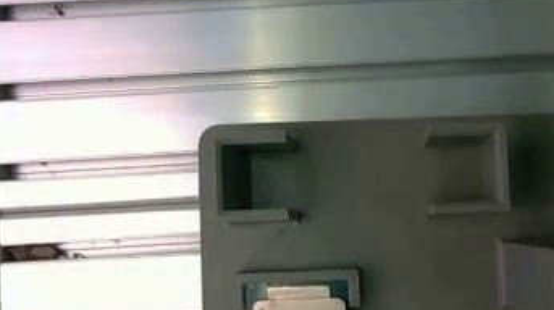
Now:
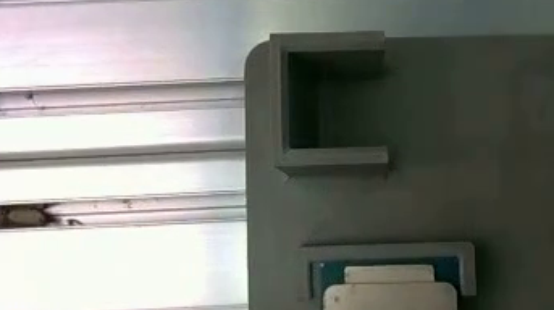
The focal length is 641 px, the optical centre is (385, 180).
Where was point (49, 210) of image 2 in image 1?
[59, 247]
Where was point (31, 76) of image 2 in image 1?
[45, 151]
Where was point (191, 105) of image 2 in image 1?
[162, 170]
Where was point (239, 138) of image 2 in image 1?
[196, 194]
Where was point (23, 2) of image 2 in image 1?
[39, 97]
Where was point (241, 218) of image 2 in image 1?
[198, 252]
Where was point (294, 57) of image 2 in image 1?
[225, 147]
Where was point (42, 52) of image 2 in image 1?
[53, 133]
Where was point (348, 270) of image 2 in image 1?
[269, 290]
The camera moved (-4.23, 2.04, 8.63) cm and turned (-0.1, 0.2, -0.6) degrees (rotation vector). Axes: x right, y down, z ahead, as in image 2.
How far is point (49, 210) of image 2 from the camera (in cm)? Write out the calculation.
Match in image 1: (59, 247)
Lens distortion: small
Corrected for the turn = (59, 247) rotated by (0.1, -0.2, 0.6) degrees = (56, 243)
Disparity in y = 243 - 210 = 33 px
Pixels from centre = 243 - 180 = 63 px
Depth = (focal length · move down - pixels from centre · move ahead) / disparity = (641 · 2.04 - 63 · 8.63) / 33 = (1307.64 - 543.69) / 33 = 763.95 / 33 = 23.2 cm
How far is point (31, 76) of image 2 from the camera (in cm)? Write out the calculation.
Match in image 1: (45, 151)
Lens distortion: small
Corrected for the turn = (45, 151) rotated by (0.1, -0.2, 0.6) degrees = (42, 146)
Disparity in y = 146 - 76 = 70 px
Pixels from centre = 146 - 180 = -34 px
Depth = (focal length · move down - pixels from centre · move ahead) / disparity = (641 · 2.04 - (-34) · 8.63) / 70 = (1307.64 - (-293.42)) / 70 = 1601.06 / 70 = 22.9 cm
